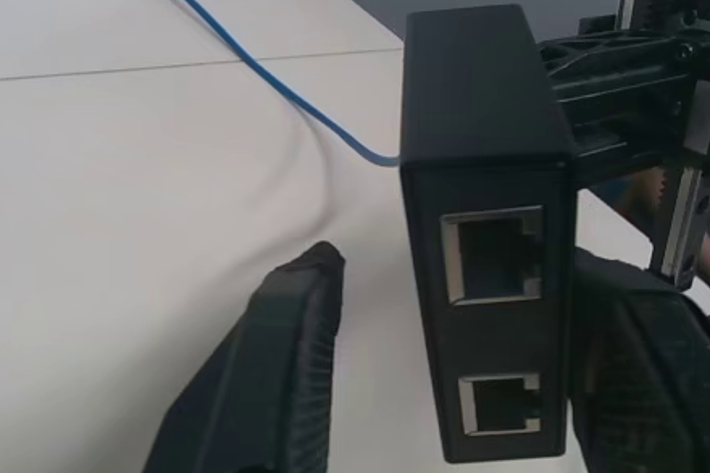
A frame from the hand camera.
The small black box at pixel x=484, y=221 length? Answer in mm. 77 mm.
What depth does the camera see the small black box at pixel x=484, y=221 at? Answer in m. Estimated at 0.080 m.
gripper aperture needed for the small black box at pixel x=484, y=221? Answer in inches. About 0.8 in.
